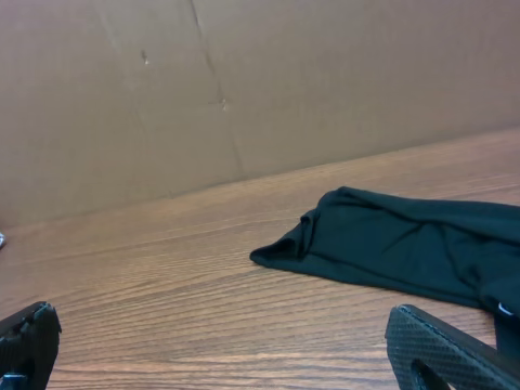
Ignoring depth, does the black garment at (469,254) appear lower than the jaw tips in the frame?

No.

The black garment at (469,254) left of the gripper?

no

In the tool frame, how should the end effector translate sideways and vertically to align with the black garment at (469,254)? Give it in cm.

Right: 22 centimetres, down: 11 centimetres.

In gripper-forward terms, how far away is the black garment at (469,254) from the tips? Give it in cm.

19 centimetres.

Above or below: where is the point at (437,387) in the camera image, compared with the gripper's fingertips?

Below.

